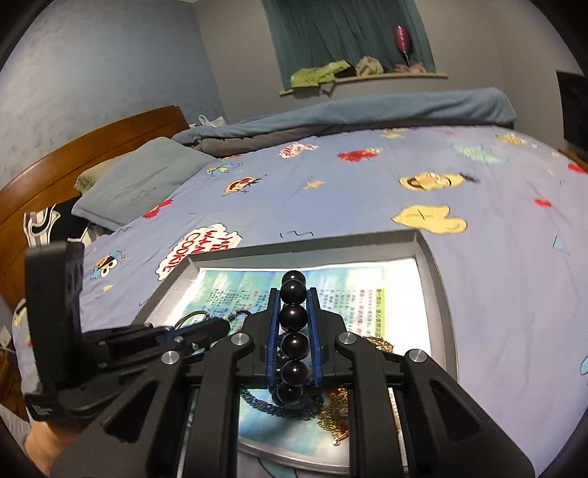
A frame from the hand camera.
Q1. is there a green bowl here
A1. No.

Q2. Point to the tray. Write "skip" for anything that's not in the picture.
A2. (437, 294)

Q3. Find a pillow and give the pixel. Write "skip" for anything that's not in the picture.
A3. (140, 180)

